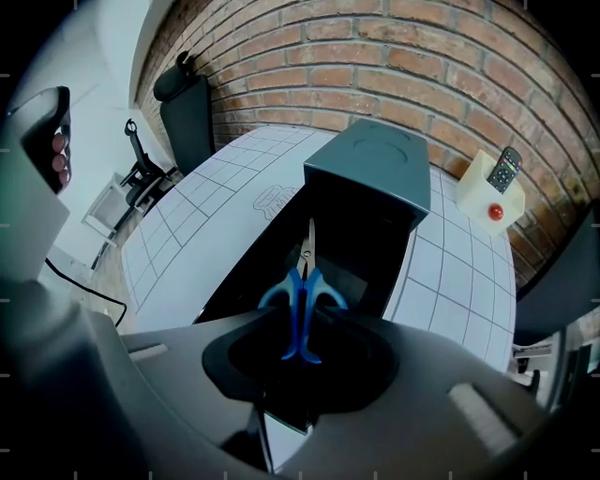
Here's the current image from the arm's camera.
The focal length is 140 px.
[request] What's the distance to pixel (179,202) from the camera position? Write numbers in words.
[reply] Ten inches
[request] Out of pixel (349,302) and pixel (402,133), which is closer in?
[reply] Pixel (349,302)
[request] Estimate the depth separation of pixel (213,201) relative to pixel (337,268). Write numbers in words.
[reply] Three inches
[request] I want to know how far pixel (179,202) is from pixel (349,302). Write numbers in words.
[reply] Fifteen inches
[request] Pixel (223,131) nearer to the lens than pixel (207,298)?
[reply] Nope
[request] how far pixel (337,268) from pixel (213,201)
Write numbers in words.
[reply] Ten inches
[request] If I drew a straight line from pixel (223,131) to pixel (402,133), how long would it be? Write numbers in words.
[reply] Thirty inches
